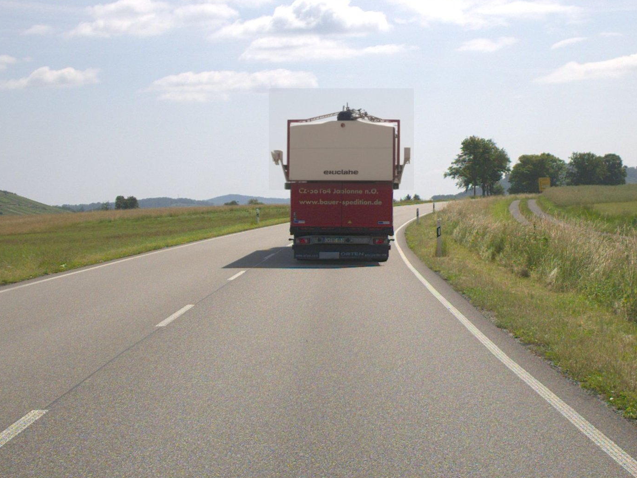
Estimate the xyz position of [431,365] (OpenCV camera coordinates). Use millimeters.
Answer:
(1062, 1176, 14841)

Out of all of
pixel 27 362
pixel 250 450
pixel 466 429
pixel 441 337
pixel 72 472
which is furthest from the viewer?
pixel 441 337

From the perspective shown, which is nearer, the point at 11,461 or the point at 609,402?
the point at 11,461

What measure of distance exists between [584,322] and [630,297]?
3.69m

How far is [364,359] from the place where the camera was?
15347 millimetres

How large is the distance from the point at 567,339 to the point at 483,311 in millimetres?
4917

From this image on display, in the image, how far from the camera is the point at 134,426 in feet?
35.0

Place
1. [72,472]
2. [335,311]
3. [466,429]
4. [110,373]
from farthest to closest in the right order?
[335,311], [110,373], [466,429], [72,472]

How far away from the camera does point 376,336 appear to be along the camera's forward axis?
59.3 ft

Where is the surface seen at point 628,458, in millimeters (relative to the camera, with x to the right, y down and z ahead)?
(1867, 1312, 9546)

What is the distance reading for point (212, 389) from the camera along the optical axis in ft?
42.3

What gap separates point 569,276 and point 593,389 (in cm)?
1681

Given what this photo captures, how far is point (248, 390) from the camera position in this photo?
1296 cm

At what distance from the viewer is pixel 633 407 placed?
39.0 ft

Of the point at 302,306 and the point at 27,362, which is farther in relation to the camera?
the point at 302,306

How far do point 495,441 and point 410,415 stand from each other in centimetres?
139

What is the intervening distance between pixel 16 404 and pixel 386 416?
2.81 m

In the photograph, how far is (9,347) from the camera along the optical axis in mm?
16717

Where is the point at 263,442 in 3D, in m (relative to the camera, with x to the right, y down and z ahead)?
(-0.35, 1.28, 10.07)

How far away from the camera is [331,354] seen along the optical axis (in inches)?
625

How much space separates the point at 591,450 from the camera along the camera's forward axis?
9784 mm

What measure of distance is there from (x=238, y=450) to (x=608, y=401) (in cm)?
402
